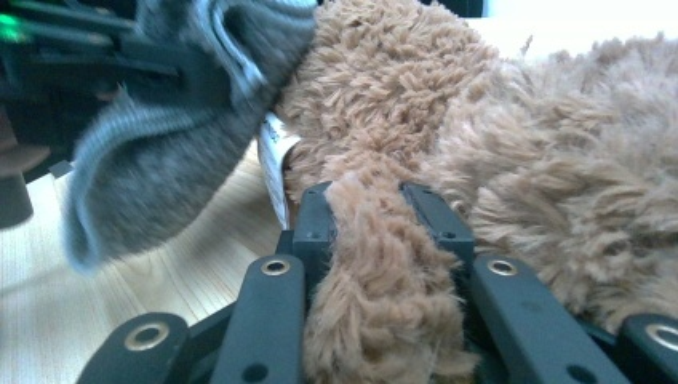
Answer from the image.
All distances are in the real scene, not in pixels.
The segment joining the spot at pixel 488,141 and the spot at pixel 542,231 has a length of 2.6 cm.
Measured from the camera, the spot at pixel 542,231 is 7.7 cm away.
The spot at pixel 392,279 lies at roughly 7.1 cm from the camera.
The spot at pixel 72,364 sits 18.5 cm from the camera.
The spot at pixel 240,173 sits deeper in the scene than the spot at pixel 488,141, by 21.3 cm.
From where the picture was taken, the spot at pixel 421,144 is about 11.9 cm away.
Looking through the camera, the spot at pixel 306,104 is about 15.4 cm away.
